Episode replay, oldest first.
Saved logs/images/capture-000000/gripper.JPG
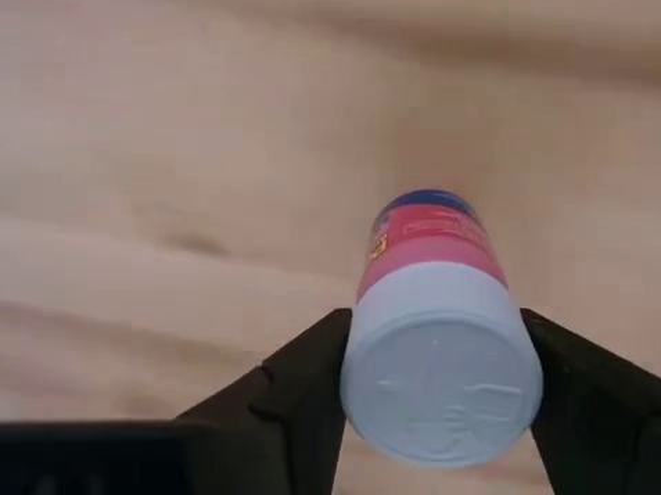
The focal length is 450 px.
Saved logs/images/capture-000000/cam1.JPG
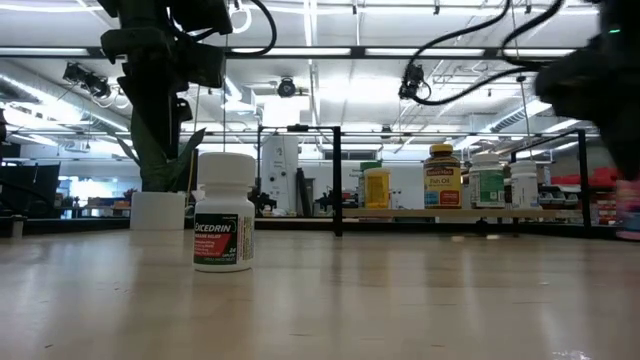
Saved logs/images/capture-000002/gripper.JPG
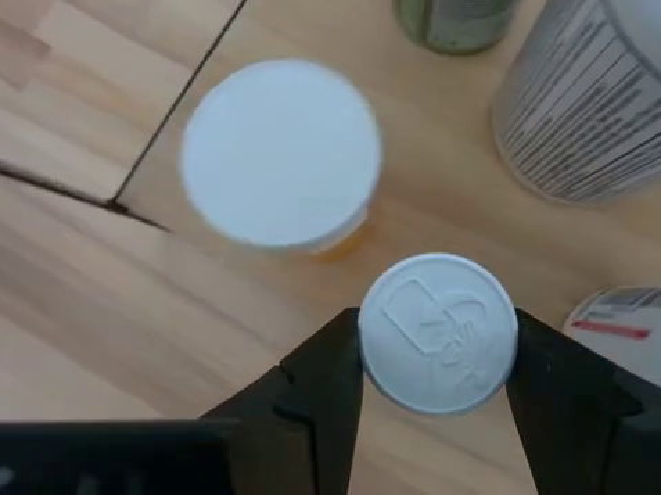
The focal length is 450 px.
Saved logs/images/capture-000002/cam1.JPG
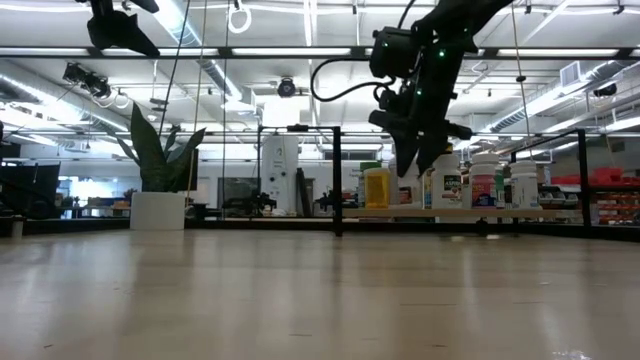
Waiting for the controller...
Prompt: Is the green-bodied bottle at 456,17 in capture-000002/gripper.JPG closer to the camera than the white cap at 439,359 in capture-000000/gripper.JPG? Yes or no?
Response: no

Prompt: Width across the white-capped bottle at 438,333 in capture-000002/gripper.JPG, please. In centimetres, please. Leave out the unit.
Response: 3

